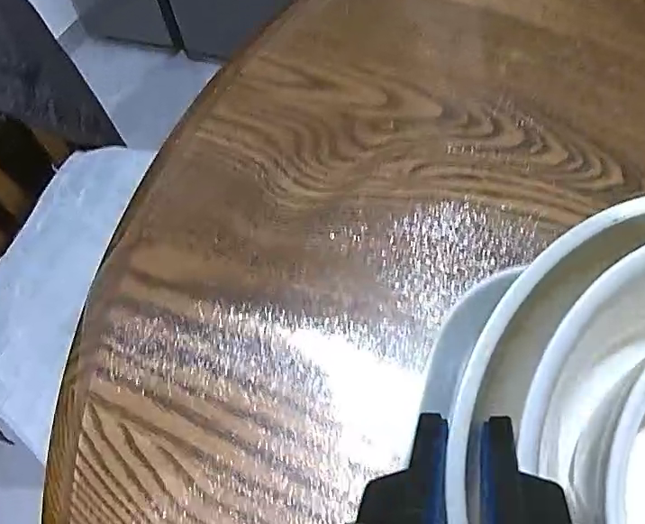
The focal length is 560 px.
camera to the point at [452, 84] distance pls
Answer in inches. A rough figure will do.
The point at [452, 84] has a depth from the camera of 10 inches.
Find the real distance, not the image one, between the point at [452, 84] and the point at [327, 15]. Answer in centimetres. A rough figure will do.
The point at [452, 84] and the point at [327, 15] are 9 centimetres apart.
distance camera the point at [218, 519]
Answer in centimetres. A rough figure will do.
The z-distance from the camera to the point at [218, 519] is 17 centimetres.
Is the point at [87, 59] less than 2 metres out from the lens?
yes
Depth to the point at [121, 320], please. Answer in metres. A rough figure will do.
The estimated depth of the point at [121, 320] from the camera is 0.22 metres.
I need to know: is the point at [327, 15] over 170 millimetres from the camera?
yes
